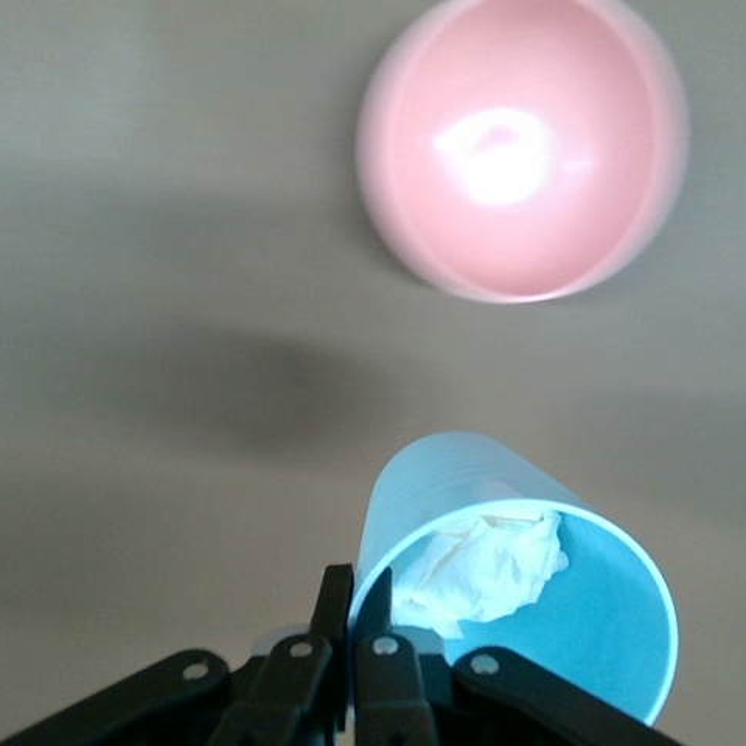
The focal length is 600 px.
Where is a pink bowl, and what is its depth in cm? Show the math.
Pixel: (524, 132)
Opposite edges: (358, 151), (686, 151)
Size in pixels = 686 - 358 = 328 px
Real size ≈ 17.3 cm
Depth = focal length * real size / size in pixels = 600 * 17.3 / 328 = 31.6 cm
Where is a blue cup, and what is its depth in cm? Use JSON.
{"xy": [600, 628], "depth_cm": 15.8}
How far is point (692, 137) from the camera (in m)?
0.313
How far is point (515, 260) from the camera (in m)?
0.305
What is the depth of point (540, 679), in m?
0.104
